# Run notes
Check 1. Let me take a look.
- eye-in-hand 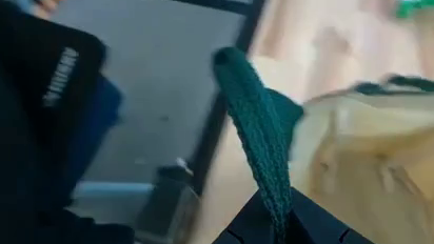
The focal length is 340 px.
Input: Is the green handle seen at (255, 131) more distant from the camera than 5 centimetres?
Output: yes
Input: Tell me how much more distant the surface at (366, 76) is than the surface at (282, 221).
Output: 24.8 centimetres
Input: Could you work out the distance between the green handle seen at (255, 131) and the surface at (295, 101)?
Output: 24.5 centimetres
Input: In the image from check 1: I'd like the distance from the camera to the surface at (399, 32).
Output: 34.9 centimetres
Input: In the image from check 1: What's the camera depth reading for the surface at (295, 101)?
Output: 32.1 centimetres
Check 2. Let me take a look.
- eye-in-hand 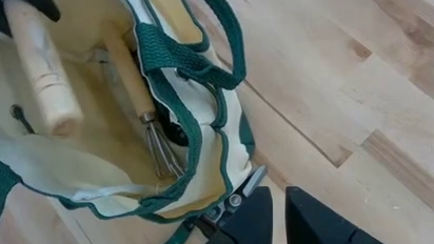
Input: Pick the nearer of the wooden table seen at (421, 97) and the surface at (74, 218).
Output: the wooden table seen at (421, 97)
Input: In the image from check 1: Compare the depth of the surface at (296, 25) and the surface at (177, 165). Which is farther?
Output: the surface at (296, 25)
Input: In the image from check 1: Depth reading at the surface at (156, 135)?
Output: 31.9 centimetres
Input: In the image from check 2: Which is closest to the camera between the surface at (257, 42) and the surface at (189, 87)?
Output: the surface at (189, 87)
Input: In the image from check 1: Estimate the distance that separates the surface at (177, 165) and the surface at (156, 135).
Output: 7.3 centimetres
